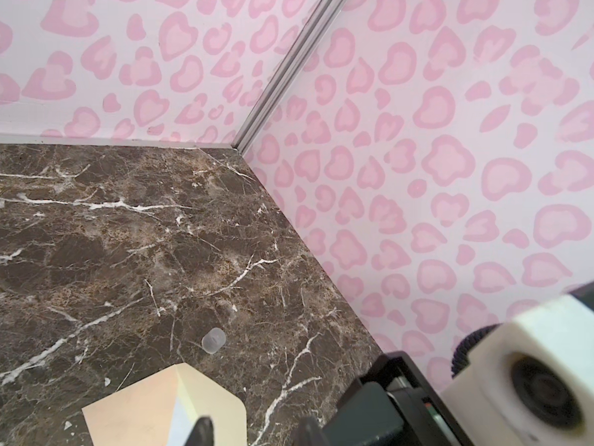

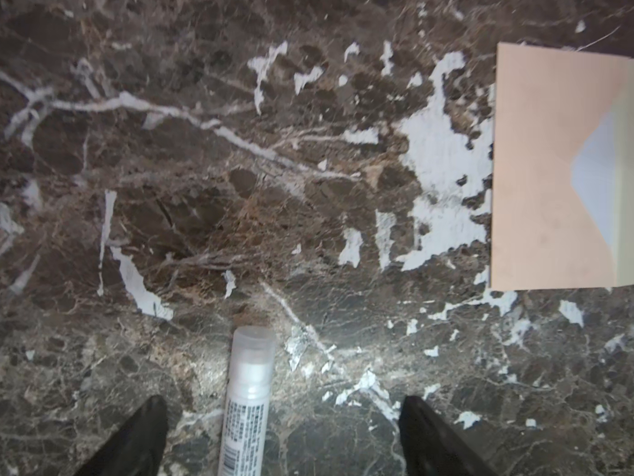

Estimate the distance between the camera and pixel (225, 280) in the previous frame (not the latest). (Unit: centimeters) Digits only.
54.2
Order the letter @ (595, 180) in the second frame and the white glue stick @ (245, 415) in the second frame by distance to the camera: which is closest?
white glue stick
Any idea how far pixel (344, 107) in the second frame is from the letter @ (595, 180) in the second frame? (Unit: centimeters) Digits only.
20.0
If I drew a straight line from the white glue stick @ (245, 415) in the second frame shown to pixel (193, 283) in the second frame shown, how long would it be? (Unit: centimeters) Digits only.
7.4
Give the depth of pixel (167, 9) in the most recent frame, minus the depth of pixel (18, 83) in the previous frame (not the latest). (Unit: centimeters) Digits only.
-25.8
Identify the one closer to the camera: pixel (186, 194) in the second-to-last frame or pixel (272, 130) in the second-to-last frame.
pixel (186, 194) in the second-to-last frame
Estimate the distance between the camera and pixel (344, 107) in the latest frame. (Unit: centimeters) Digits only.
19.7
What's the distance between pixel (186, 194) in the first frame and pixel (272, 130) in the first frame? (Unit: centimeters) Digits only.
33.1
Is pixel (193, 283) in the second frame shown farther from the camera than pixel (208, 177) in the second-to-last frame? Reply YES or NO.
NO
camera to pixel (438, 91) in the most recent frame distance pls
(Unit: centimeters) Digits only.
21.6
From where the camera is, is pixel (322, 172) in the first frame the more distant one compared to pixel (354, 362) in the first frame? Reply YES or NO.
YES
